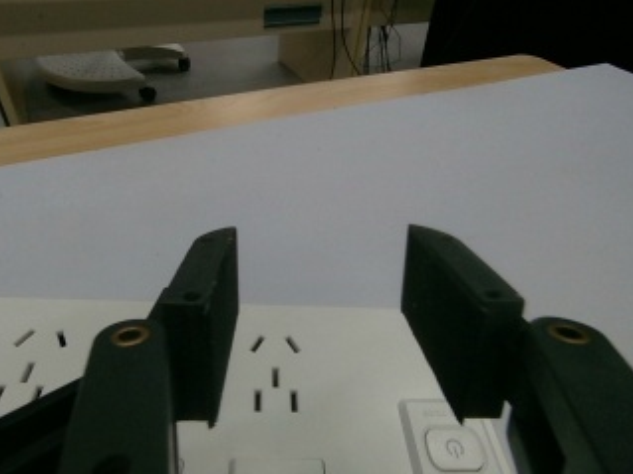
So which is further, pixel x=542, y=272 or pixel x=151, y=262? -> Pixel x=542, y=272
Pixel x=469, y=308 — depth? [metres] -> Roughly 0.078 meters
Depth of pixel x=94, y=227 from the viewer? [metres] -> Roughly 0.236 meters
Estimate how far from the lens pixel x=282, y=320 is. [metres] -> Roughly 0.176 meters
